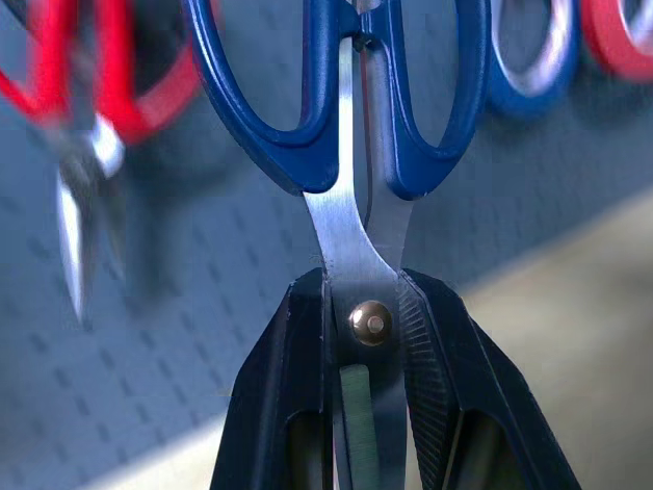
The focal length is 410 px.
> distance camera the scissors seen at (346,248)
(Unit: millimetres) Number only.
91
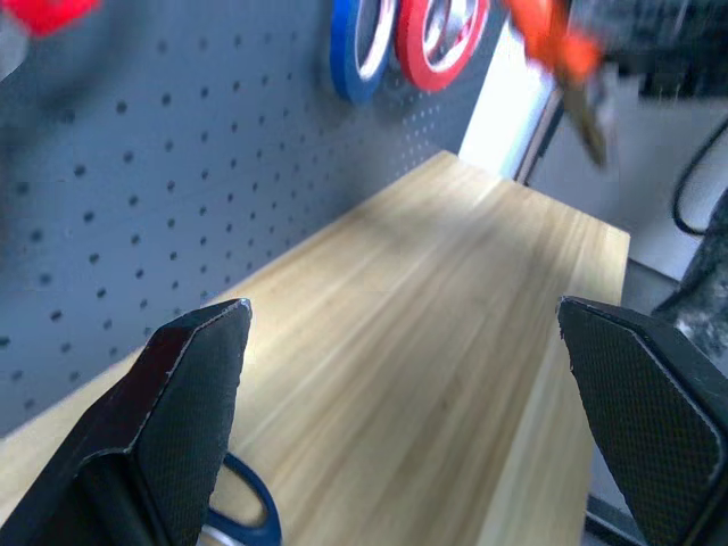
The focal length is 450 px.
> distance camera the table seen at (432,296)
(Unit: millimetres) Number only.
394
